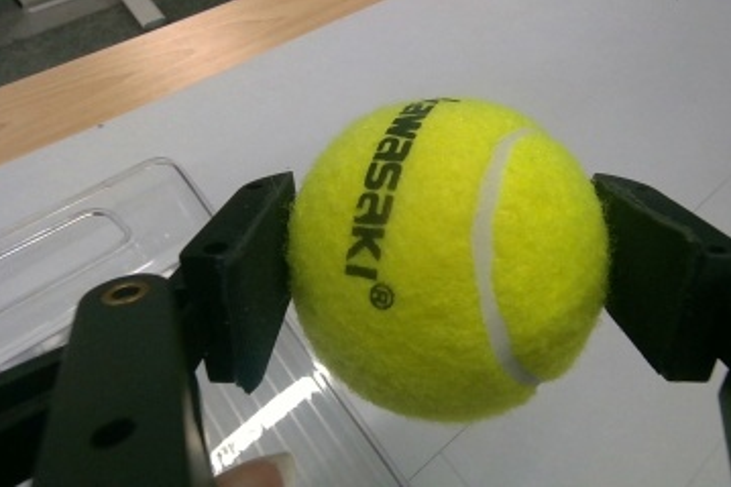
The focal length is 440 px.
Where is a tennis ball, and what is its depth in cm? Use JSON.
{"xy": [446, 251], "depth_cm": 7.7}
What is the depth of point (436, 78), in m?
0.345
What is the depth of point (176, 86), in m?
0.349
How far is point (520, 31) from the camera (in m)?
0.383
